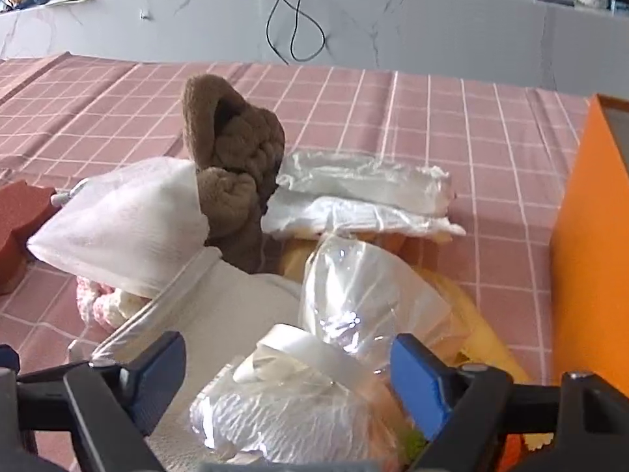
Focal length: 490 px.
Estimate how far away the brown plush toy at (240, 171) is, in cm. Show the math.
Real span ≈ 12.1 cm
Edge pixels: (220, 77), (261, 261)
Span in the image = √((261 − 220)² + (261 − 77)²) = 189 px
Distance from the camera = focal length × real span / span in the image = 490 × 12.1 / 189 = 31.4 cm
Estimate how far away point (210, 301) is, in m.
0.212
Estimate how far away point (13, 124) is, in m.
0.529
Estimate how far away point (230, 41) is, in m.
1.566
